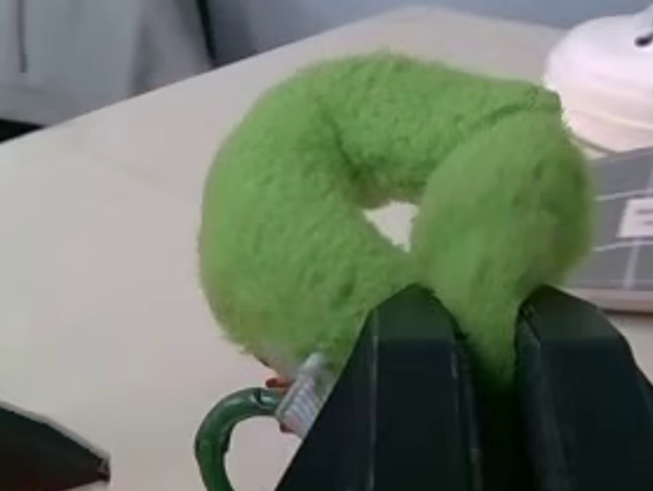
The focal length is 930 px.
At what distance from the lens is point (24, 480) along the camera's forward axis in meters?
0.214

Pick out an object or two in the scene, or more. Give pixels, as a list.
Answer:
- fluffy green ring (369, 217)

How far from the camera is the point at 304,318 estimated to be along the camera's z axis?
100mm

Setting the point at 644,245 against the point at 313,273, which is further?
the point at 644,245

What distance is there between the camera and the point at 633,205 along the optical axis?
0.408 metres

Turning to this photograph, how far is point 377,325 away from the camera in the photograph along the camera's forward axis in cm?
8.3

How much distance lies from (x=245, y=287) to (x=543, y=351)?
38 millimetres

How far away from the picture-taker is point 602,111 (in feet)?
1.763

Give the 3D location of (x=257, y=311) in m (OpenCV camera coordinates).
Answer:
(-0.007, 0.007, 0.103)

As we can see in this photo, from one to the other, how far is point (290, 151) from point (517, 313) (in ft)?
0.116

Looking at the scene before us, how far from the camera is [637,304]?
1.222 feet

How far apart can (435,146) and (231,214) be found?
2.4 centimetres

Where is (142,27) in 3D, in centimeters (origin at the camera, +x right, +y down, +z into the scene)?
(-23.0, -27.5, 119.3)

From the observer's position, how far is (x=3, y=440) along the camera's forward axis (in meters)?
0.212

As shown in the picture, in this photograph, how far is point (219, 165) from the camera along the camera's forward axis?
113 millimetres
